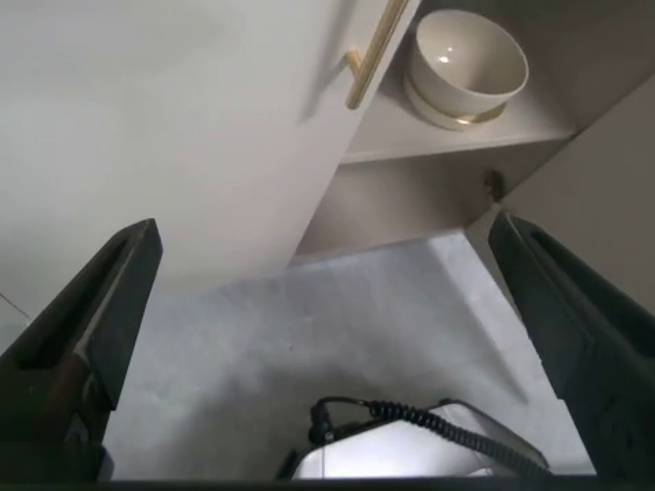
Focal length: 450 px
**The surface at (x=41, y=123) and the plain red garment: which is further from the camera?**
I don't see any plain red garment in this image.

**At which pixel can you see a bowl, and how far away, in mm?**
(x=468, y=60), 626 mm

